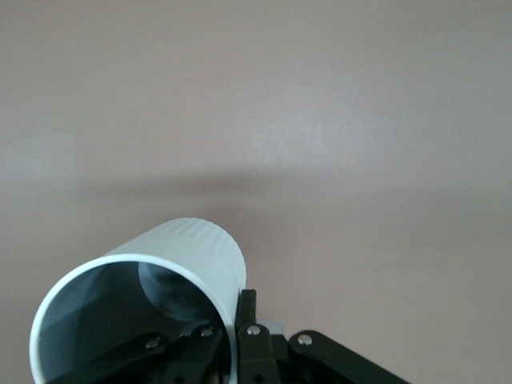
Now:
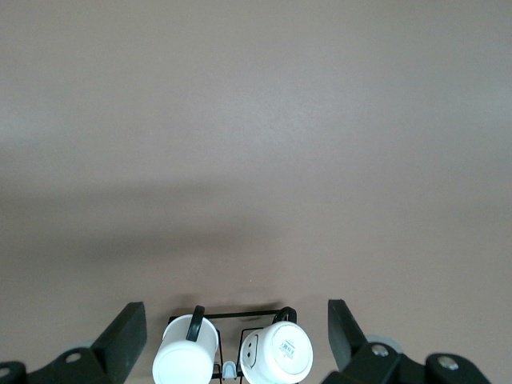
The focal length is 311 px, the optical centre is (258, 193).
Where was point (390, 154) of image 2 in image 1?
[399, 223]
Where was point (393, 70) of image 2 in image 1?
[401, 113]
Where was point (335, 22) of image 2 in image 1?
[320, 57]
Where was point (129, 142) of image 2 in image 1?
[69, 211]
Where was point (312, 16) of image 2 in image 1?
[289, 50]
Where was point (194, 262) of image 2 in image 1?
hidden
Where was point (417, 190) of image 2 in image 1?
[438, 269]
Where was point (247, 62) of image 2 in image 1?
[208, 111]
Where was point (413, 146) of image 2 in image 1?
[431, 211]
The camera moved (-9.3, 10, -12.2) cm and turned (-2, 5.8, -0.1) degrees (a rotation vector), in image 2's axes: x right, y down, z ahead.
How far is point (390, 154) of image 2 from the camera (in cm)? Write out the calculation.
Same point in image 1: (399, 223)
Lens distortion: small
With the camera's turn undone = (399, 223) rotated by (2, -5.8, 0.1) degrees = (362, 211)
Parallax in y = 211 - 154 = 57 px
Pixels from centre = 211 - 193 = 18 px
Depth = (focal length · move down - pixels from centre · move ahead) / parallax = (311 · 10 - 18 · (-12.2)) / 57 = (3110 - (-219.6)) / 57 = 3329.6 / 57 = 58.4 cm
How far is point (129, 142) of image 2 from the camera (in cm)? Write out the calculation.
Same point in image 1: (69, 211)
Lens distortion: small
With the camera's turn undone = (69, 211) rotated by (2, -5.8, 0.1) degrees = (23, 201)
Parallax in x = 23 - 129 = -106 px
Pixels from centre = 23 - 258 = -235 px
Depth = (focal length · move right - pixels from centre · move ahead) / parallax = (311 · (-9.3) - (-235) · (-12.2)) / (-106) = (-2892.3 - 2867) / (-106) = -5759.3 / (-106) = 54.3 cm
